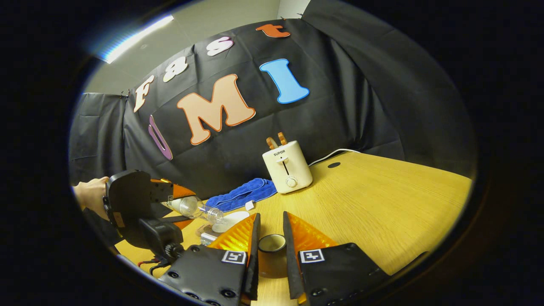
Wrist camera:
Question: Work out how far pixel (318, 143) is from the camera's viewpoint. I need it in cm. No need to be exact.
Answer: About 66 cm.

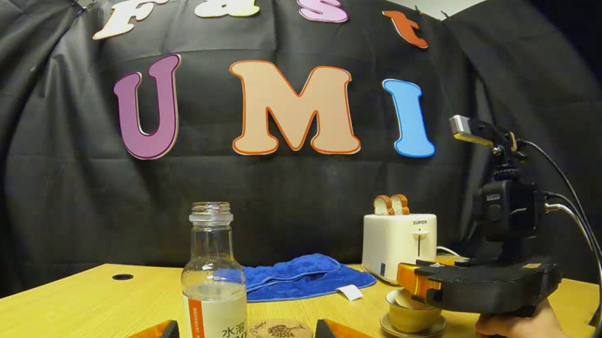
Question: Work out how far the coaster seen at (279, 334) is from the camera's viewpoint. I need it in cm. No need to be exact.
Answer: About 26 cm.

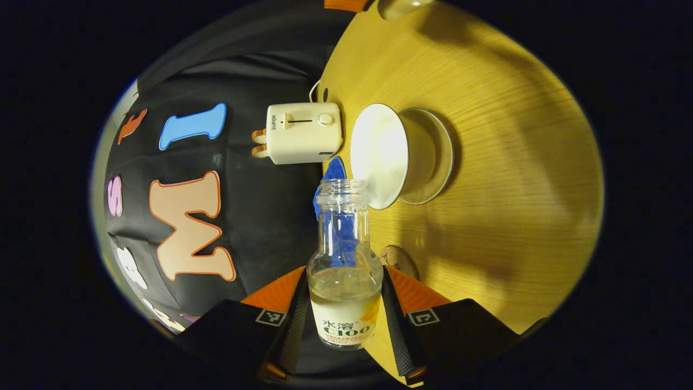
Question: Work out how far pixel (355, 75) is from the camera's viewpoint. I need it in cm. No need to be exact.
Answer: About 24 cm.

